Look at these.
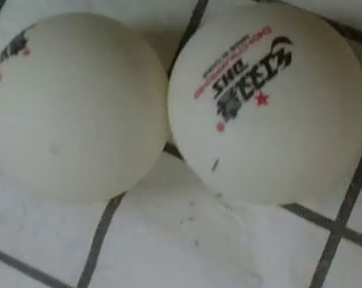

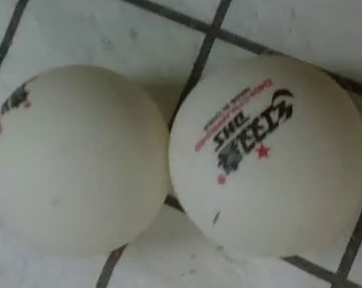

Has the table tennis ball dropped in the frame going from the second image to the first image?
no

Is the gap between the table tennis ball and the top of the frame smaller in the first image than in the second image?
yes

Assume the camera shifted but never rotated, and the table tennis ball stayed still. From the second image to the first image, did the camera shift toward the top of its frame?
no

